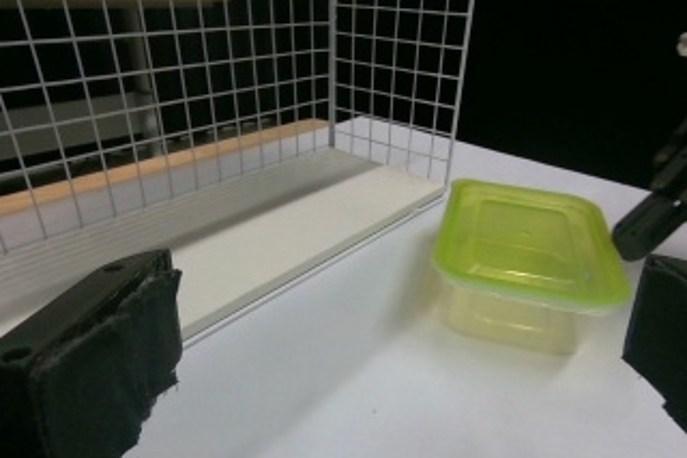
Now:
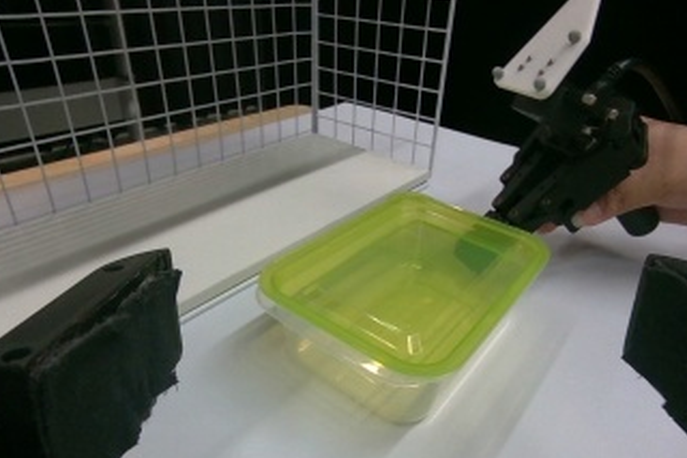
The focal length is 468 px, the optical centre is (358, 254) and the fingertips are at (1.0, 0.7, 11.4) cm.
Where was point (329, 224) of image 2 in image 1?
[348, 238]
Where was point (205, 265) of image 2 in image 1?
[228, 278]
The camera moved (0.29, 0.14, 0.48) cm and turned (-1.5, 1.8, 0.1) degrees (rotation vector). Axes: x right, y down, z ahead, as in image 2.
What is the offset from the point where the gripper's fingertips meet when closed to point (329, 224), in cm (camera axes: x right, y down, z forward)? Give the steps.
Same point in image 1: (348, 238)
Lens distortion: small
Corrected for the turn = (348, 238) rotated by (1.5, -1.8, -0.1) degrees = (333, 226)
Disparity in x = 333 - 329 = 4 px, too small to triangulate
Depth by eye ≈ 35.7 cm
Right of the camera = (x - centre x) * depth / focal length = (329 - 358) * 35.7 / 468 = -2.2 cm
Down from the camera = (y - centre y) * depth / focal length = (224 - 254) * 35.7 / 468 = -2.3 cm
From the fingertips = (right, down, depth) - fingertips = (-2.2, -2.3, 35.7) - (1.0, 0.7, 11.4) = (-3.2, -3.0, 24.3) cm
Between the fingers? no
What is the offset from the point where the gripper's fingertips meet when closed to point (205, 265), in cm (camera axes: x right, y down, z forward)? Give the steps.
Same point in image 1: (228, 278)
Lens distortion: small
Corrected for the turn = (228, 278) rotated by (1.5, -1.8, -0.1) degrees = (212, 266)
Disparity in x = 212 - 205 = 7 px, too small to triangulate
Depth by eye ≈ 30.1 cm
Right of the camera = (x - centre x) * depth / focal length = (205 - 358) * 30.1 / 468 = -9.8 cm
Down from the camera = (y - centre y) * depth / focal length = (265 - 254) * 30.1 / 468 = 0.7 cm
From the fingertips = (right, down, depth) - fingertips = (-9.8, 0.7, 30.1) - (1.0, 0.7, 11.4) = (-10.8, 0.0, 18.7) cm
Between the fingers? no
